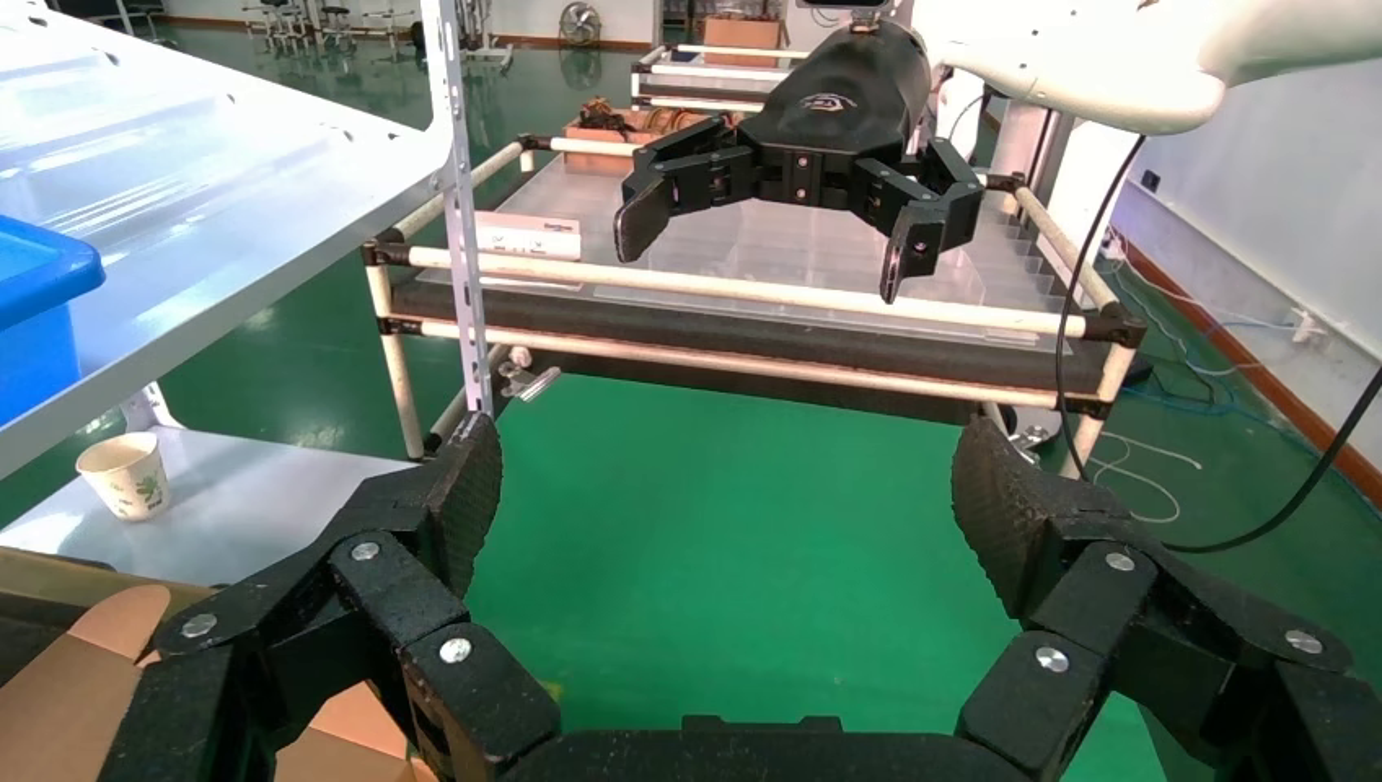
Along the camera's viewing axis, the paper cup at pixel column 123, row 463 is 0.765 metres out.
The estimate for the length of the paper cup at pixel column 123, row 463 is 0.096 metres.
